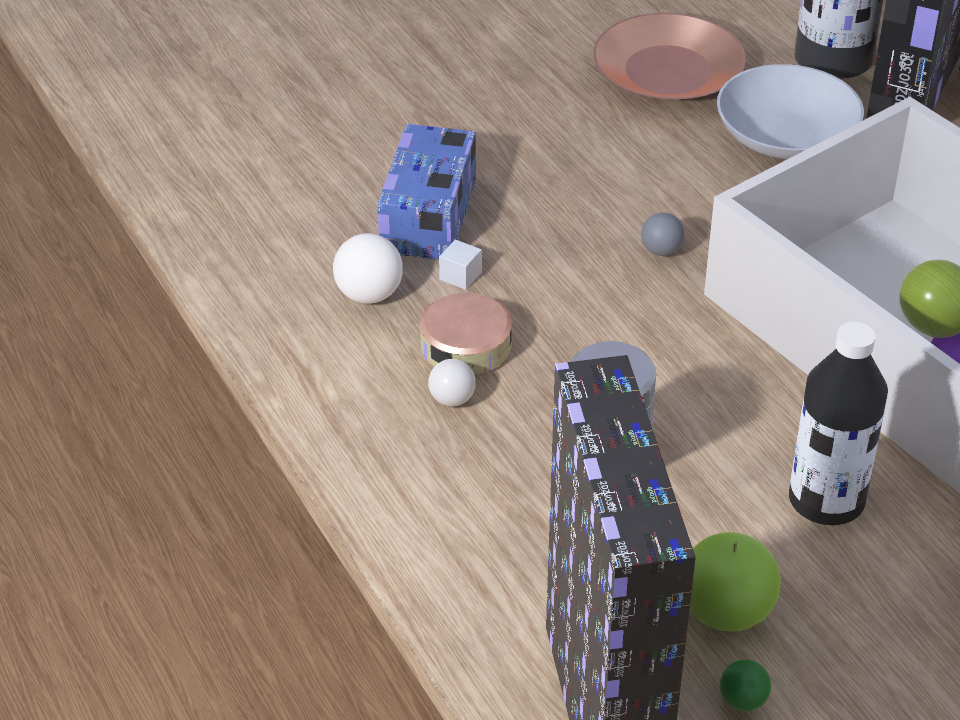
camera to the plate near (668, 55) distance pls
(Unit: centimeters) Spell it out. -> Two hundred thirteen centimetres
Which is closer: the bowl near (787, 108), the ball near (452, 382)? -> The ball
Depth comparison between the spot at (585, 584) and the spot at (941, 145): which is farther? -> The spot at (941, 145)
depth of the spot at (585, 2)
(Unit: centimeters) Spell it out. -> Two hundred twenty-two centimetres
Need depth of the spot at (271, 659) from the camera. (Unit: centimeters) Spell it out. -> Two hundred thirty-one centimetres
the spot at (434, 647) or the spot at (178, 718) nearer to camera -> The spot at (434, 647)
